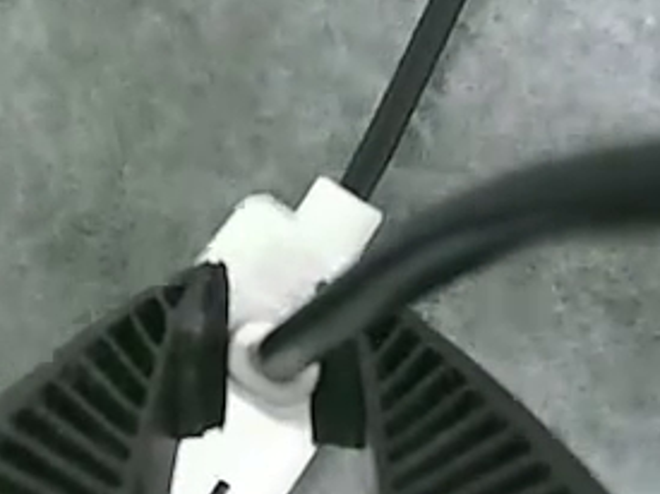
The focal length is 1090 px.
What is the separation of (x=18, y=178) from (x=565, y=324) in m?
0.096

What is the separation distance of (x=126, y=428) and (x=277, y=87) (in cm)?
8.9

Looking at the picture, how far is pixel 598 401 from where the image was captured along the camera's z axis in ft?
0.590

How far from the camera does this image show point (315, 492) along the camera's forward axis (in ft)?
0.613

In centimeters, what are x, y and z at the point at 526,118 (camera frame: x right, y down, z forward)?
(3.2, -2.1, 17.8)

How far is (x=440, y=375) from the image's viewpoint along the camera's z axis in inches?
4.37

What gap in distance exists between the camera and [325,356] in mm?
123

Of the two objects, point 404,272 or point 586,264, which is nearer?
point 404,272

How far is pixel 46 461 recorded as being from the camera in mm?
98

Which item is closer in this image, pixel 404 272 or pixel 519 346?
pixel 404 272

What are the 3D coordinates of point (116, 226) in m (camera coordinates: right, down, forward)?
(-0.037, -0.004, 0.188)

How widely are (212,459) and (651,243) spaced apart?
0.077m

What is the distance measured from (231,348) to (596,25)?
0.278ft

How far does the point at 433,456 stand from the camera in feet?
0.332

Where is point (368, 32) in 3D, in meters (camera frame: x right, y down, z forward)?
(0.006, -0.036, 0.180)

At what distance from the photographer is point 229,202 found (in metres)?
0.185

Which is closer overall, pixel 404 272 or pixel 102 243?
pixel 404 272

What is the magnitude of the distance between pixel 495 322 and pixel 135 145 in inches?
2.66

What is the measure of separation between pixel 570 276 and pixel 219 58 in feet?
0.225

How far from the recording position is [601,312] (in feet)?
0.587

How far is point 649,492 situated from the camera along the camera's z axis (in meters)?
0.180
